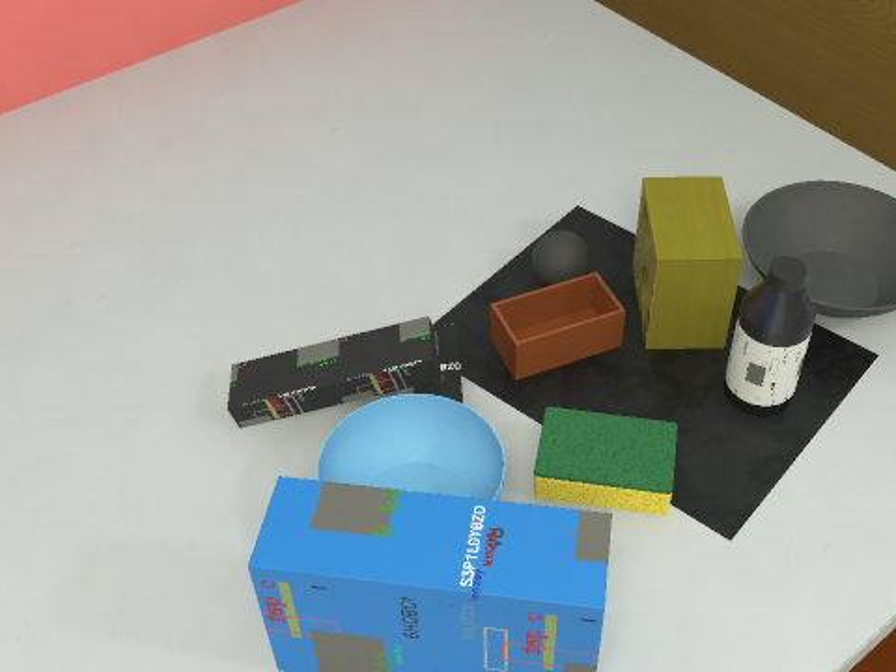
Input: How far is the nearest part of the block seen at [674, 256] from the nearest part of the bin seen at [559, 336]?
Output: Approximately 2.2 cm
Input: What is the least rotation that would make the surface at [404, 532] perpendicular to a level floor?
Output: Approximately 90 deg
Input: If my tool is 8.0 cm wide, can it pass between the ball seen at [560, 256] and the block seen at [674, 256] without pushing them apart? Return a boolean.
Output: False
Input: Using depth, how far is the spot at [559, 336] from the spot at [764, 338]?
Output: Approximately 18.3 cm
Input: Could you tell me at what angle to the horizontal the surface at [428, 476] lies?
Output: Approximately 0 deg
